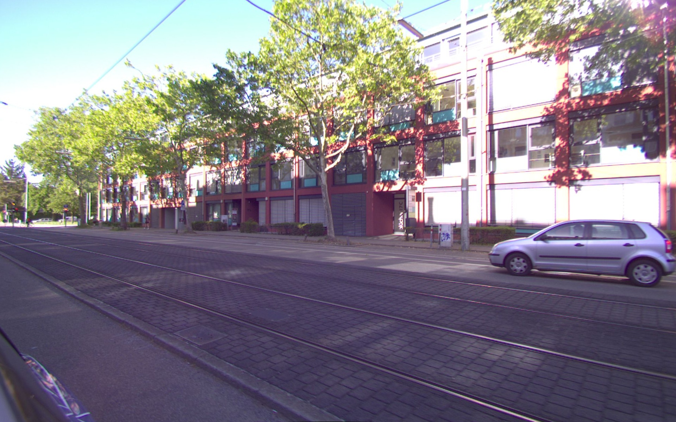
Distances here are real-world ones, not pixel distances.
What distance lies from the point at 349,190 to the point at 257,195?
425 inches

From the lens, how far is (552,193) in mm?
17143

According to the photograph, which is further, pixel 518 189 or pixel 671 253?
pixel 518 189

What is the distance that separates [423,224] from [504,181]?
5173 mm

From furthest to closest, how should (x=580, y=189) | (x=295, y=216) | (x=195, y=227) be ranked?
(x=195, y=227) > (x=295, y=216) > (x=580, y=189)

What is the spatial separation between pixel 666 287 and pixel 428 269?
4.96 metres

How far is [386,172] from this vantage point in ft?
77.2

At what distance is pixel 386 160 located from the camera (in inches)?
1000

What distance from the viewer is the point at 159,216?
46.8 meters

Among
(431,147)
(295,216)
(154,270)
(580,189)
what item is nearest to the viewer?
(154,270)

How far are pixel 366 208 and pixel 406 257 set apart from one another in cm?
1074

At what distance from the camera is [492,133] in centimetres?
1912

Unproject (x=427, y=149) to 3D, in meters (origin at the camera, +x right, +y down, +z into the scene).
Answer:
(5.90, -3.62, 21.75)

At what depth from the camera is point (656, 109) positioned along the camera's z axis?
14750mm

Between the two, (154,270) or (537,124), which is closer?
(154,270)

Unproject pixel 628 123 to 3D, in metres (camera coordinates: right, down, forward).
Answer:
(15.42, -4.39, 18.31)

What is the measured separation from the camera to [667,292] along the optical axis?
6982mm

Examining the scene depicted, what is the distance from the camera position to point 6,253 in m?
14.6

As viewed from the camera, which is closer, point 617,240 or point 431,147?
point 617,240

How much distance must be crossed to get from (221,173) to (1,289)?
1186 inches

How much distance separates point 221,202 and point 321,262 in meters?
27.7

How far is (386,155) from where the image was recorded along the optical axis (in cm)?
2535

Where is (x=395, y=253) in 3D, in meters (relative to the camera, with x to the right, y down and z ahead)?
(2.82, 1.90, 15.89)
